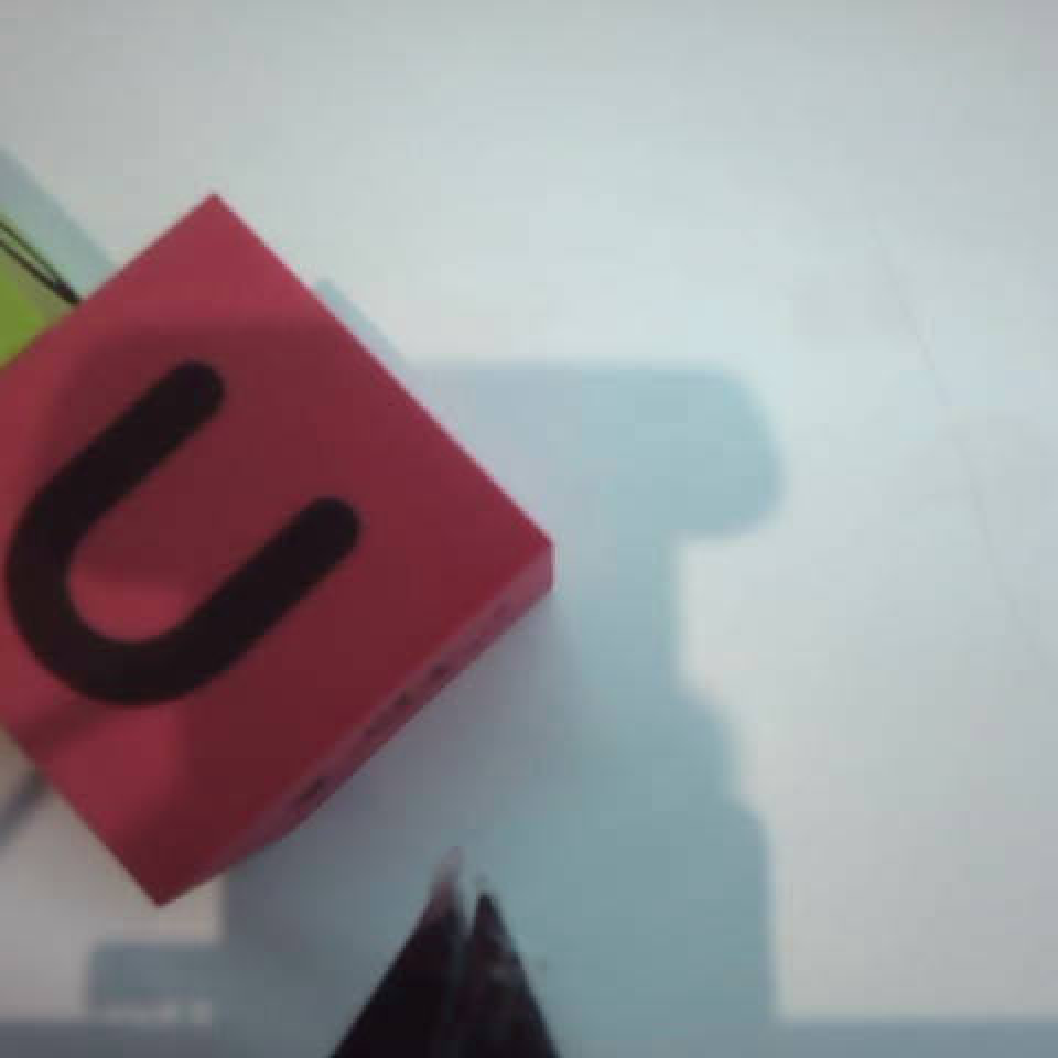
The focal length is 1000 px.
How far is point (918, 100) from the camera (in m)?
0.156
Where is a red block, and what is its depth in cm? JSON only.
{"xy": [190, 545], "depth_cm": 9.3}
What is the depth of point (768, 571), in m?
0.144
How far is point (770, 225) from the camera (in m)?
0.153
